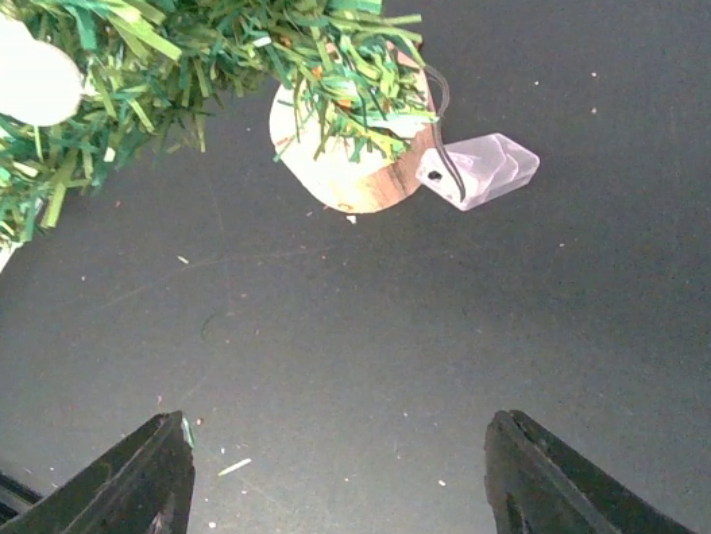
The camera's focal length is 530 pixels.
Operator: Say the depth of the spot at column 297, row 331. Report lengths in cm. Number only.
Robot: 32.6
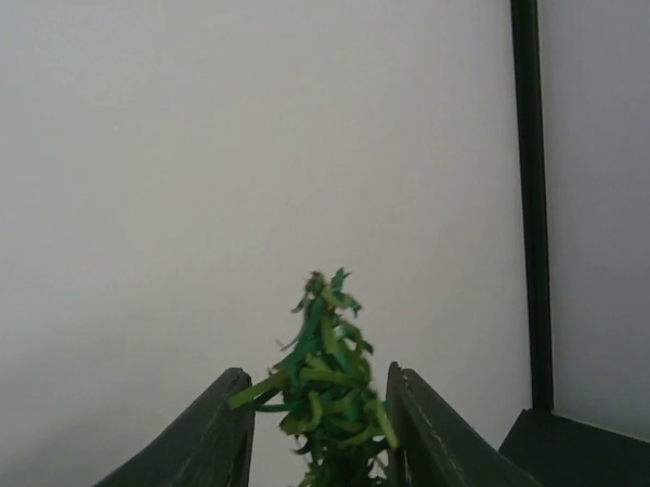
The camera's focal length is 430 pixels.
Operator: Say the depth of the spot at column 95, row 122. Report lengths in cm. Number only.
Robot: 20.8
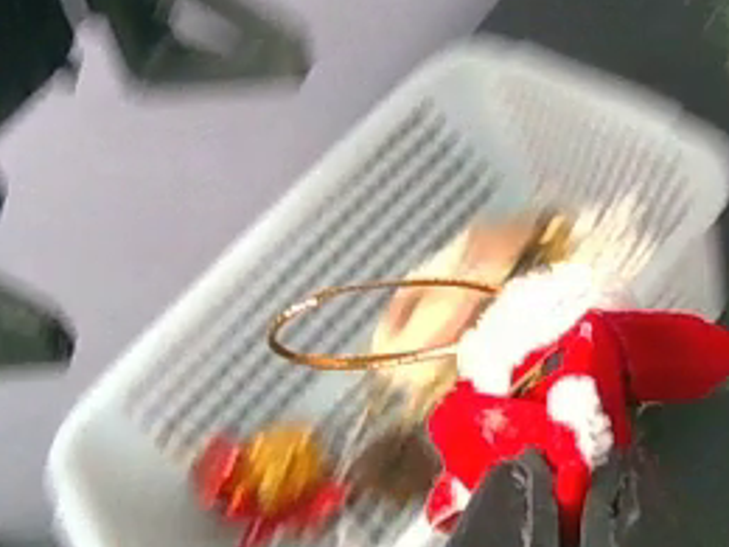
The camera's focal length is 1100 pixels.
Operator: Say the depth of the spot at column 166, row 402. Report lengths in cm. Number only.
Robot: 67.4
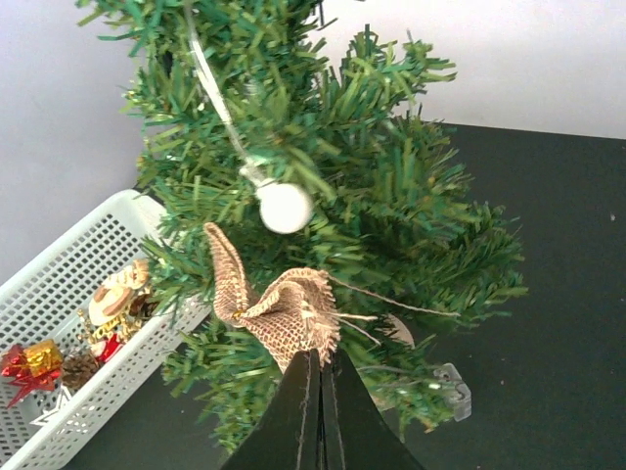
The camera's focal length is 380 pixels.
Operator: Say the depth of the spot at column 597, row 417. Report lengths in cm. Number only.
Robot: 34.6
